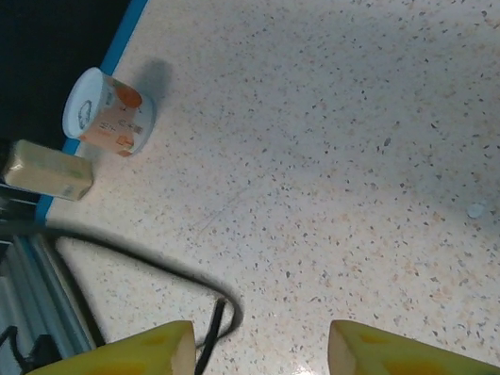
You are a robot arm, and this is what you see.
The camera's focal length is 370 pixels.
[request] Which side, left or right, should the arm veer to deliberately nudge the tiny bottle at (47,171)?
[reply] Left
[request] Is the gripper's horizontal pixel coordinate smaller or larger than the tiny bottle at (47,171)'s, when x is measured from the left edge of the camera image?
[reply] Larger
[request] To slide the small white cup at (104,112) away from the centre of the photo, which side of it should you push on, right or left?
[reply] Right
